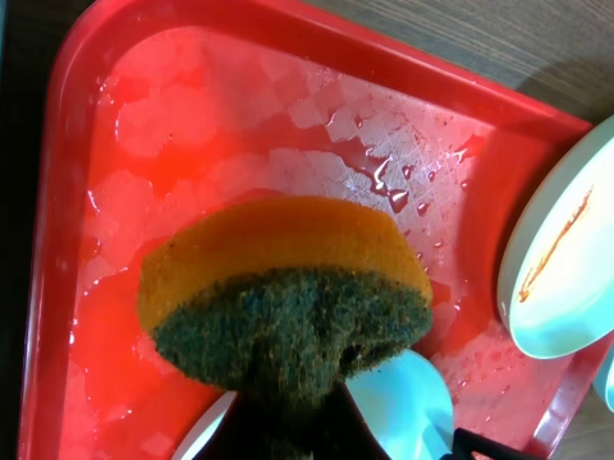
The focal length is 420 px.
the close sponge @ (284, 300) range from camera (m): 0.065
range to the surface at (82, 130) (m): 0.129
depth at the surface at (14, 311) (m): 0.139
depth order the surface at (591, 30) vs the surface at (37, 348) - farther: surface at (591, 30)
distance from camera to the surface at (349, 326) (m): 0.071
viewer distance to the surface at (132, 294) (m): 0.159
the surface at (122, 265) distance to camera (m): 0.153
